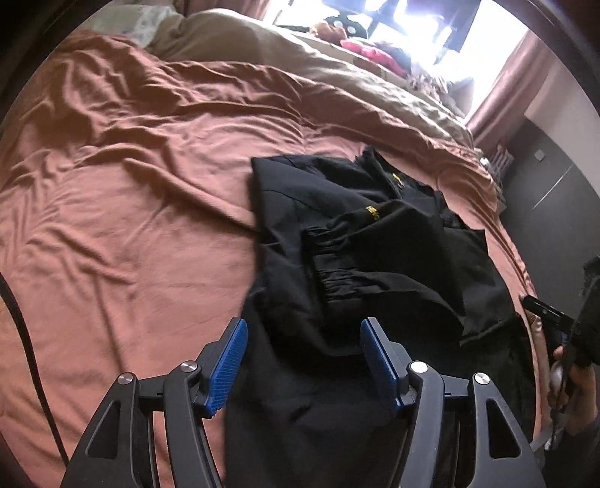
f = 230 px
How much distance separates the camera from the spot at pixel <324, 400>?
15.9 centimeters
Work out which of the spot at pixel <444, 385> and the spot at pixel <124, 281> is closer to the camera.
the spot at pixel <444, 385>
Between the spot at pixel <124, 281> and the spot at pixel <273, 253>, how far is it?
14.5 centimeters
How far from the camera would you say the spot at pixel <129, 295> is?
15.8 centimeters
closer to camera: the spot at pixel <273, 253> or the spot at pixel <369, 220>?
the spot at pixel <273, 253>
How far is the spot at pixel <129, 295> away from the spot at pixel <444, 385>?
22.3 centimeters
